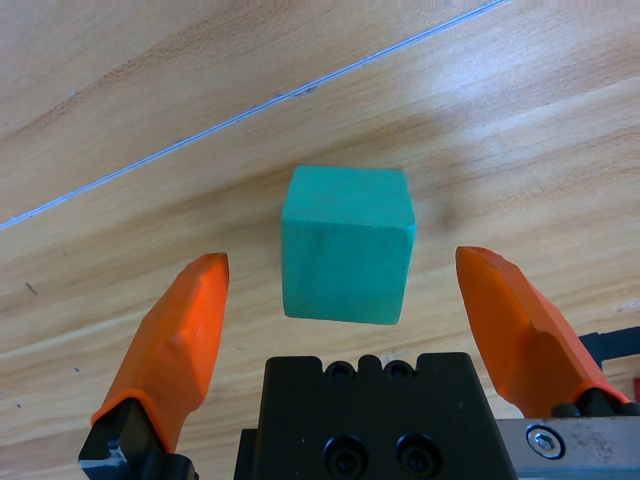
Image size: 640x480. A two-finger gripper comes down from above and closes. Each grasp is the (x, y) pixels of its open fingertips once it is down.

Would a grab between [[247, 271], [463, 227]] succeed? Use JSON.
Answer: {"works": true}

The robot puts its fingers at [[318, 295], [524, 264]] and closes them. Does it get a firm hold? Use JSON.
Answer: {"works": false, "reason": "slips"}

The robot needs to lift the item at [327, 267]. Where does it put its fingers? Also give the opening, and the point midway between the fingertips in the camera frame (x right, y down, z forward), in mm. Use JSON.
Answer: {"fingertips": [[265, 221], [429, 230]], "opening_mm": 62, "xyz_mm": [10, -6, 148]}

